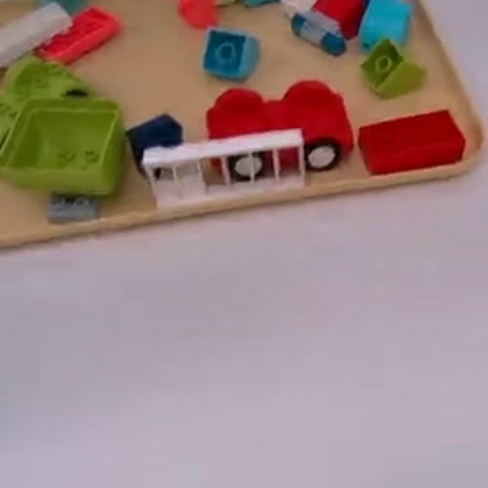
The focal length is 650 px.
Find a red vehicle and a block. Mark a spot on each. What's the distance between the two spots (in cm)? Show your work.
Red vehicle: at (311, 109), depth ≈ 42.9 cm
Block: at (230, 51), depth ≈ 48.0 cm
Offset across the image ≈ 8.5 cm
Depth offset = 48.0 - 42.9 = 5.1 cm
Straight-line distance = sqrt(offset across the image^2 + depth offset^2) = sqrt(8.5^2 + 5.1^2) = 9.9 cm
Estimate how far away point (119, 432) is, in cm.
33.7
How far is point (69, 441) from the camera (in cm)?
33.5
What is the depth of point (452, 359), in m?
0.360
